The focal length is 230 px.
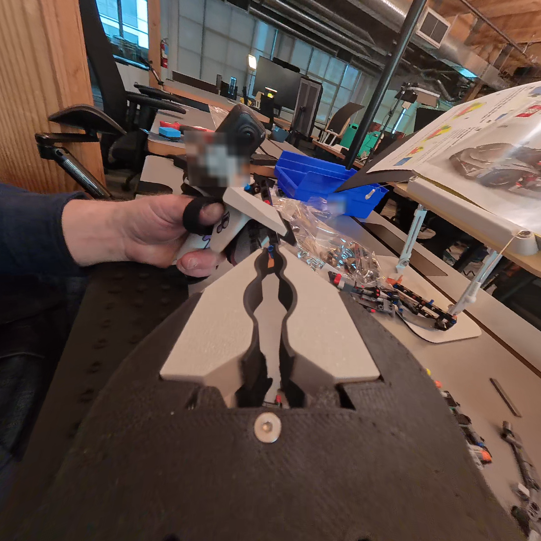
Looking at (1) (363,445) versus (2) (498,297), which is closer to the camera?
(1) (363,445)

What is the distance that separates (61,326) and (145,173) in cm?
39.7

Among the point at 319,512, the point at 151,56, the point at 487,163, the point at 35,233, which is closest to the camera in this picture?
the point at 319,512

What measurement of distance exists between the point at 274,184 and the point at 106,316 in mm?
616

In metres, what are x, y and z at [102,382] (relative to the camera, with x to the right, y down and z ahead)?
(-0.126, 0.084, 0.170)

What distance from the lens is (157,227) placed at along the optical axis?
0.23 metres

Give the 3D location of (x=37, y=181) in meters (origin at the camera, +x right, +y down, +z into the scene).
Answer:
(-0.557, -0.212, 0.543)

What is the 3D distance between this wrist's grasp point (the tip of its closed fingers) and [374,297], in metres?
0.28

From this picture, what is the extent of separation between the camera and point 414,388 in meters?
0.06

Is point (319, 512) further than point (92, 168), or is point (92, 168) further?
point (92, 168)

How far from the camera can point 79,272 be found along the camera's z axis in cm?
26.8

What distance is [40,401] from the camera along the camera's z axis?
232mm

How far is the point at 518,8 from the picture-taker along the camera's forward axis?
12.027 ft

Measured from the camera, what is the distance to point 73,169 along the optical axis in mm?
424

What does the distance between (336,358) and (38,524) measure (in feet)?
0.23

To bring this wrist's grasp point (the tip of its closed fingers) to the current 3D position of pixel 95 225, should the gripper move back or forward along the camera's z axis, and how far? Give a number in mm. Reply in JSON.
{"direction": "forward", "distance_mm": 97}

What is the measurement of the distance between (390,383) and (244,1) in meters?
7.75

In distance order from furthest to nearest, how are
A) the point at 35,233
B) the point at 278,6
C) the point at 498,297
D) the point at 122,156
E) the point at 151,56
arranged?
the point at 278,6, the point at 151,56, the point at 122,156, the point at 498,297, the point at 35,233

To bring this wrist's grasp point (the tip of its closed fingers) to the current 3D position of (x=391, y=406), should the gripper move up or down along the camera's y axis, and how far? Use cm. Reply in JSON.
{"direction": "down", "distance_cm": 4.9}

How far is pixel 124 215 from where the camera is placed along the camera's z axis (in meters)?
0.24

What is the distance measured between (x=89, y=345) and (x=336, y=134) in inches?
134.69

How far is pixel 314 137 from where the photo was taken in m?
4.12

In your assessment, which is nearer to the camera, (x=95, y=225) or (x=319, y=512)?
(x=319, y=512)

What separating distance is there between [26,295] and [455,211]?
1.932ft

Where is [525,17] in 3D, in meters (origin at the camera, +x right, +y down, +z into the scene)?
(4.455, -4.425, 3.963)

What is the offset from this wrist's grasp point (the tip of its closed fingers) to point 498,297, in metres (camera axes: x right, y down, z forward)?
(1.047, 0.140, 0.890)

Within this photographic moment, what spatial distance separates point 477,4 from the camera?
156.00 inches
